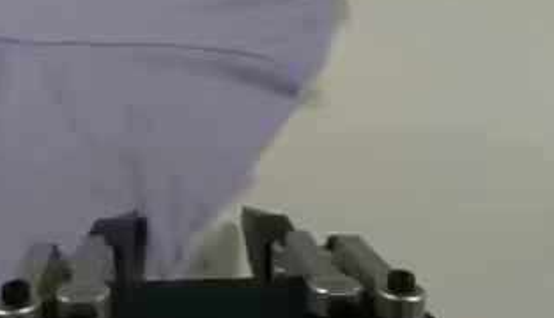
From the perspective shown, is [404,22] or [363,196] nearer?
[363,196]

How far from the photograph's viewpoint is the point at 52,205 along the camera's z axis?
235 mm

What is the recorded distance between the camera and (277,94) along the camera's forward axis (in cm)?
31.7

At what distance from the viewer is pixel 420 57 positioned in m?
0.370

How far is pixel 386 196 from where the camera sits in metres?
0.275

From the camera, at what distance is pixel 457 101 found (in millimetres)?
342

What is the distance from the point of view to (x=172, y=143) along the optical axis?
10.82 inches

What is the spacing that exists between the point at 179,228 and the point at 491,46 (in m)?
0.256

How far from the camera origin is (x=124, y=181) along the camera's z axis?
253mm

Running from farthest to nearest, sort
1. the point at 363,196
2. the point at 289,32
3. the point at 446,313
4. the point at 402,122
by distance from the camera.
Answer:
the point at 289,32
the point at 402,122
the point at 363,196
the point at 446,313

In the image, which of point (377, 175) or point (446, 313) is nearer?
point (446, 313)

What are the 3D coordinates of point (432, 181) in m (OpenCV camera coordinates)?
(0.073, 0.010, 0.288)

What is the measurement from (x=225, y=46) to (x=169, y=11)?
0.170 feet

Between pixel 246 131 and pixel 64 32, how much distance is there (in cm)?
12.8

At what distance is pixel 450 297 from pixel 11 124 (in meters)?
0.207

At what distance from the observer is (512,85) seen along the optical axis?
0.363 m

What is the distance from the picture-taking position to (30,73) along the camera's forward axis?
0.971 feet

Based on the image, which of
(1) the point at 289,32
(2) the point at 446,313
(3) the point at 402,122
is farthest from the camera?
(1) the point at 289,32

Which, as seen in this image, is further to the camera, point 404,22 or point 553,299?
point 404,22

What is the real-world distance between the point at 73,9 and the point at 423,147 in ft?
0.724

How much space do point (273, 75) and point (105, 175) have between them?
11.9 centimetres

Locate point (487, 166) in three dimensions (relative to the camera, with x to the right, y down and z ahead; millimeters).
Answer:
(103, 4, 303)

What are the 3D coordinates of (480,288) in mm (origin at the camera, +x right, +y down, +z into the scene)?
(80, 52, 246)
